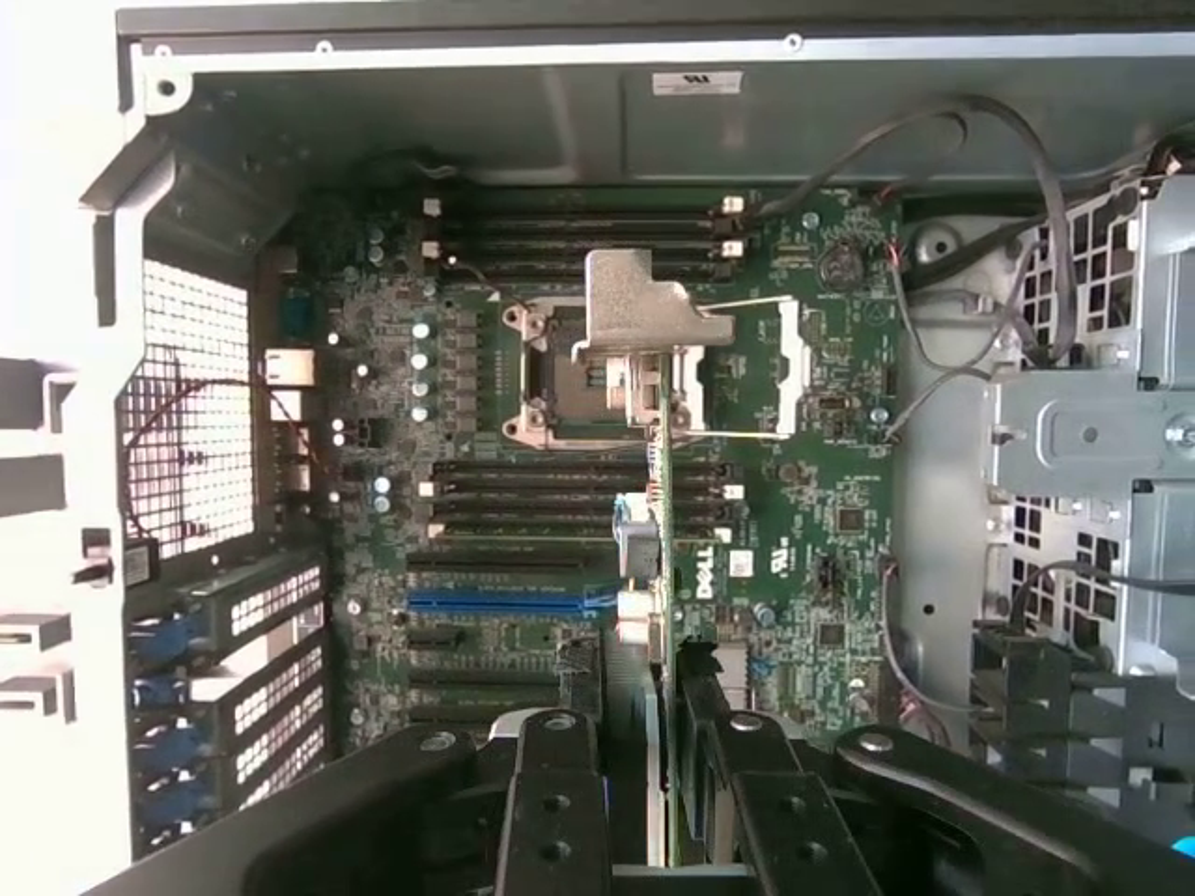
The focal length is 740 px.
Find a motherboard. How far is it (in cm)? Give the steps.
Position in the image: (520, 531)
Endpoints: (329, 470), (891, 455)
Span in pixels = √((891 − 329)² + (470 − 455)²) = 562 px
Actual span ≈ 28.0 cm
Distance = focal length × actual span ÷ span in pixels = 740 × 28.0 ÷ 562 = 36.9 cm
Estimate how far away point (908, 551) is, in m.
0.379
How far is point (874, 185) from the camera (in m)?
0.350
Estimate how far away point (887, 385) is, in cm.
35.7
